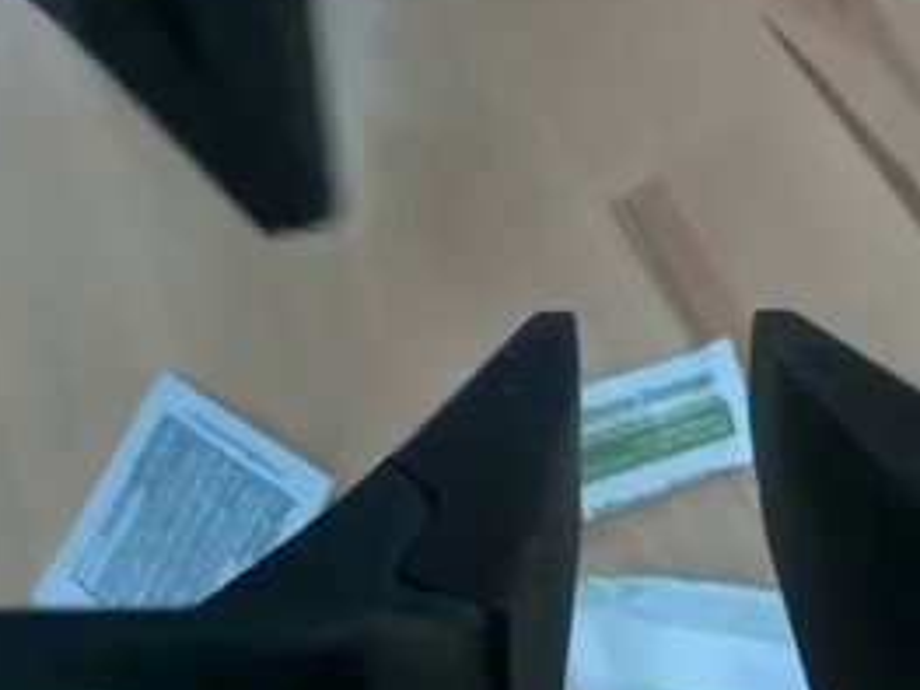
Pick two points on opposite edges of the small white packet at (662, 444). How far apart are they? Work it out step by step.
Physical span ≈ 2.0 cm
Edge pixels: (639, 371), (676, 484)
Apparent span = √((676 − 639)² + (484 − 371)²) = 119 px
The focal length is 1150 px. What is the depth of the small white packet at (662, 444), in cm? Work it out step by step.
Depth = focal length × physical span ÷ apparent span = 1150 × 2.0 ÷ 119 = 19.3 cm
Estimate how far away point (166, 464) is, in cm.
21.8
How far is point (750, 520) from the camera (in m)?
0.184
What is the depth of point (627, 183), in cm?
21.2
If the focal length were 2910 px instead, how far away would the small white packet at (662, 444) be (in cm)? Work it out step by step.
Depth = focal length × physical span ÷ apparent span = 2910 × 2.0 ÷ 119 = 48.9 cm
